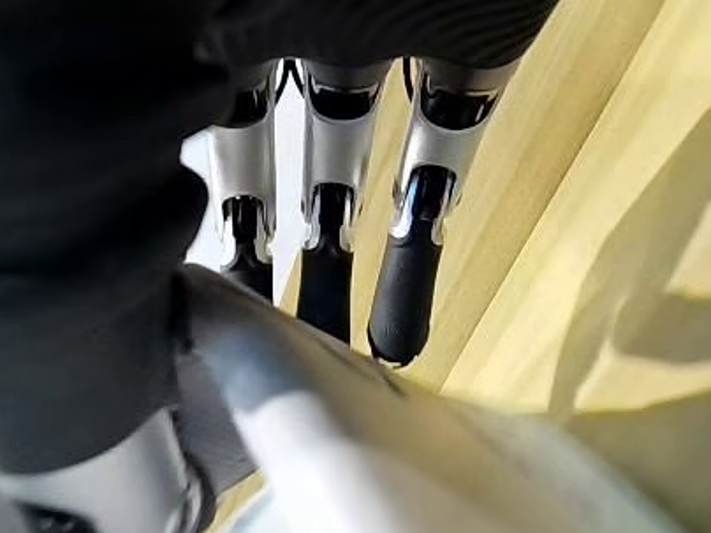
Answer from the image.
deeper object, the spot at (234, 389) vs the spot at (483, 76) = spot at (483, 76)
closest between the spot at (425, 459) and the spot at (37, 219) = spot at (37, 219)
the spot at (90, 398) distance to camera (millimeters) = 62
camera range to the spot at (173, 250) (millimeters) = 61
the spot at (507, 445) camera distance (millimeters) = 109
